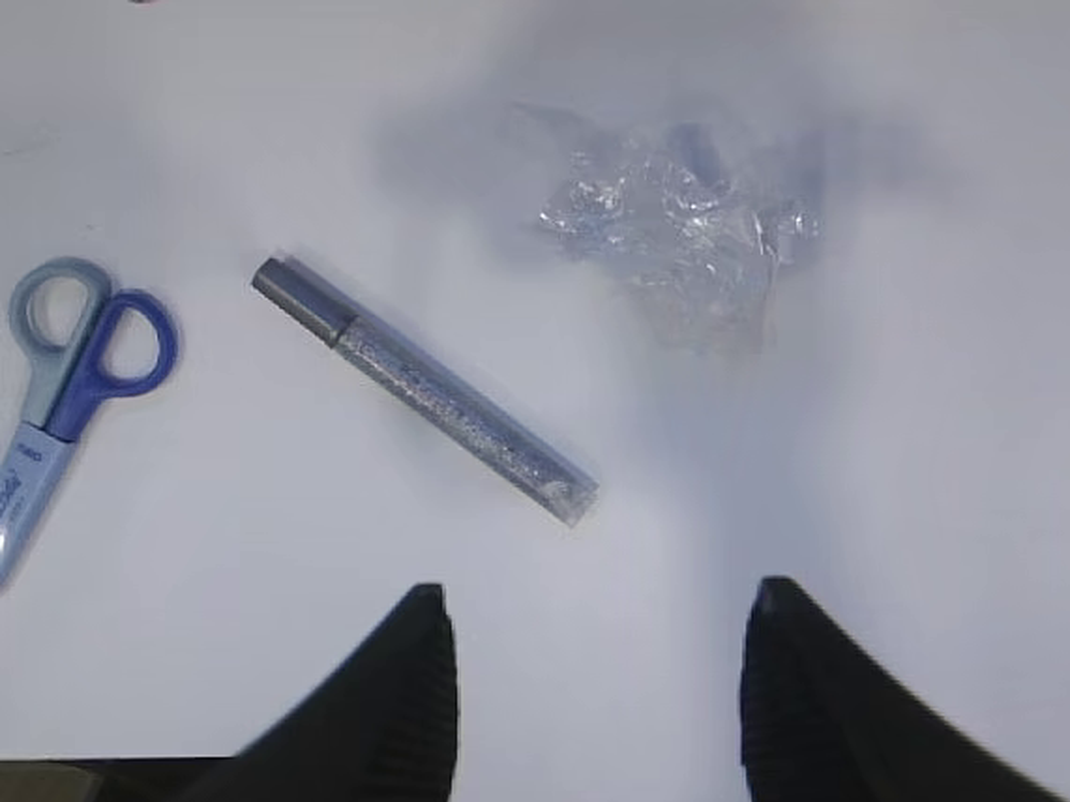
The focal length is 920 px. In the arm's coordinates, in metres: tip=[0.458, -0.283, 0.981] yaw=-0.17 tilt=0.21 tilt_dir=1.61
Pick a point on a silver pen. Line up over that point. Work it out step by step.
Silver pen: at (371, 347)
Spot straight below the gripper: (608, 365)
Error right in the picture ≈ -0.076 m
Error up in the picture ≈ 0.007 m
Picture right, in the arm's axes = (cos(yaw), sin(yaw)) = (cos(-0.17), sin(-0.17)) = (0.986, -0.169)
Picture up, in the arm's axes = (-sin(yaw), cos(yaw)) = (0.169, 0.986)
Move = error right · picture right + error up · picture up = -0.076 · (0.986, -0.169) + 0.007 · (0.169, 0.986) = (-0.074, 0.020) m
New position = tip + move = (0.458, -0.283) + (-0.074, 0.020) = (0.384, -0.263) m
Length of the move = √((-0.074)² + 0.020²) = 0.077 m
Already lined up (within 0.02 m)? 0.077 ≥ 0.02, so no
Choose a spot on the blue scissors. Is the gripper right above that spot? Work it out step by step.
Blue scissors: at (72, 383)
Spot straight below the gripper: (608, 365)
Error right in the picture ≈ -0.177 m
Error up in the picture ≈ -0.005 m
Picture right, in the arm's axes = (cos(yaw), sin(yaw)) = (cos(-0.17), sin(-0.17)) = (0.986, -0.169)
Picture up, in the arm's axes = (-sin(yaw), cos(yaw)) = (0.169, 0.986)
Move = error right · picture right + error up · picture up = -0.177 · (0.986, -0.169) + (-0.005) · (0.169, 0.986) = (-0.175, 0.025) m
New position = tip + move = (0.458, -0.283) + (-0.175, 0.025) = (0.283, -0.258) m
Length of the move = √((-0.175)² + 0.025²) = 0.177 m
Lined up (within 0.02 m)? 0.177 ≥ 0.02, so no
